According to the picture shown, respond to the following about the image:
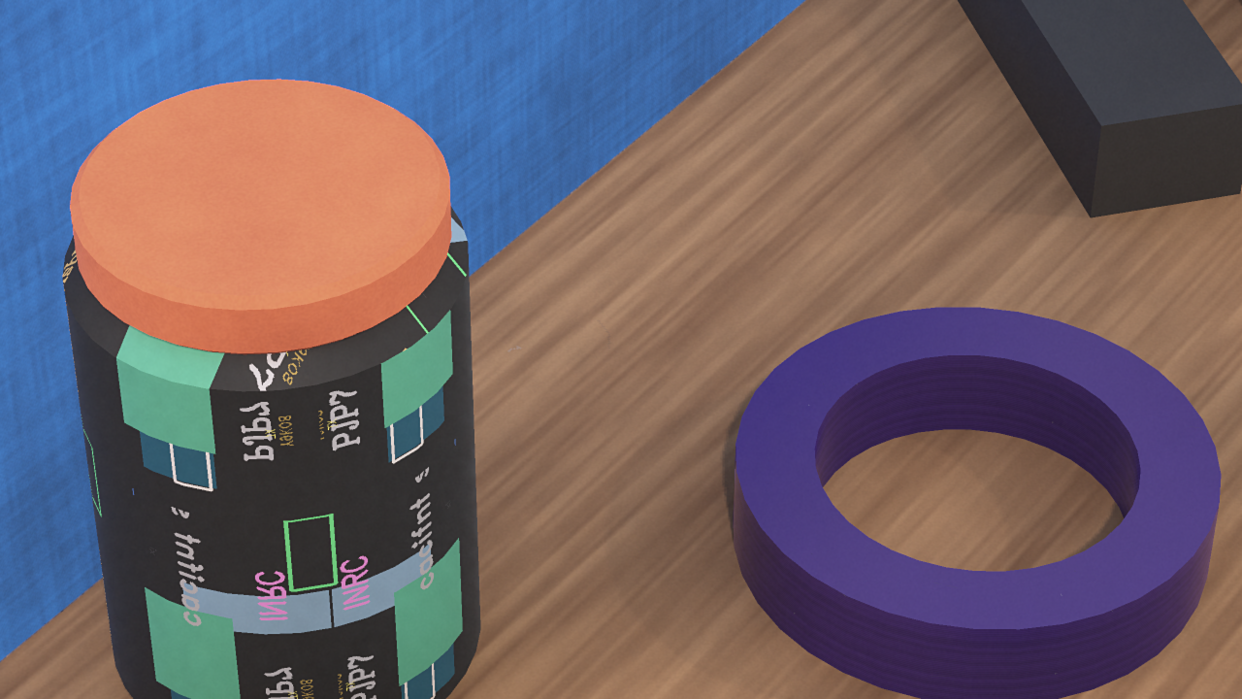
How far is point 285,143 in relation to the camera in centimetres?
67.7

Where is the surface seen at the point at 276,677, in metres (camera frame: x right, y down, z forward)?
(-0.074, 0.070, 0.698)

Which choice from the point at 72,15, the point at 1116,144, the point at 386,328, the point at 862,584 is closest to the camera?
the point at 386,328

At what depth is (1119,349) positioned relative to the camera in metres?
0.795

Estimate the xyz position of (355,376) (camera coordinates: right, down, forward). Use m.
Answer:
(-0.053, 0.005, 0.651)

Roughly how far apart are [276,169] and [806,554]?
0.156m

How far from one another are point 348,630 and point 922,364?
17.4 centimetres

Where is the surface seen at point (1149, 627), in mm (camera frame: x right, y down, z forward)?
(119, 63, 739)

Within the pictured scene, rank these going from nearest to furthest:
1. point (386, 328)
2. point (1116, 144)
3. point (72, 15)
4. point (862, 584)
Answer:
point (386, 328)
point (862, 584)
point (1116, 144)
point (72, 15)

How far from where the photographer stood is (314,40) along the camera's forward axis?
42.33 inches

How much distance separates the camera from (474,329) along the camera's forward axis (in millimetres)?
838

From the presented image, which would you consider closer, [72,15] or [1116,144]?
[1116,144]

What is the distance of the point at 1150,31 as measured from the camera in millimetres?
889

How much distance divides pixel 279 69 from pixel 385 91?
0.065 m

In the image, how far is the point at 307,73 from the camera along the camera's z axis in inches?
42.47

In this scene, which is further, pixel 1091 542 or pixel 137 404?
pixel 1091 542

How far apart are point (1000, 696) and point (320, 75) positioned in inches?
16.99

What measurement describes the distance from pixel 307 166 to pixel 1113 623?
8.21 inches

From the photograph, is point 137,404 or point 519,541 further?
point 519,541

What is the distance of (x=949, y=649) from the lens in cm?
72.6

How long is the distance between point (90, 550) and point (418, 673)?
38.9cm

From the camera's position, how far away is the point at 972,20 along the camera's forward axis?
94.4cm

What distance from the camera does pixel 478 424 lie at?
80.9 centimetres
